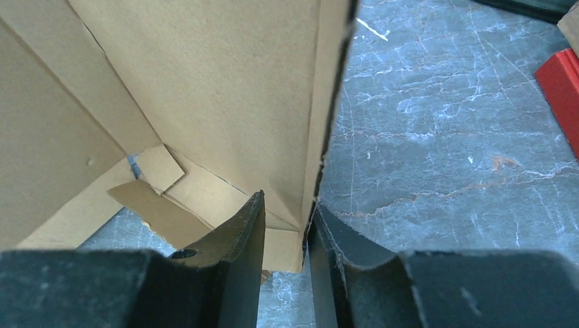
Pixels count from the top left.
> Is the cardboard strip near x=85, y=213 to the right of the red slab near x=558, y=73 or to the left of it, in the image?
Left
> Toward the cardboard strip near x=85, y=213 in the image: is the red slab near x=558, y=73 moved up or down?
Down
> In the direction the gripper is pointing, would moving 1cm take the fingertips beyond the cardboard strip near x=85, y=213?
No
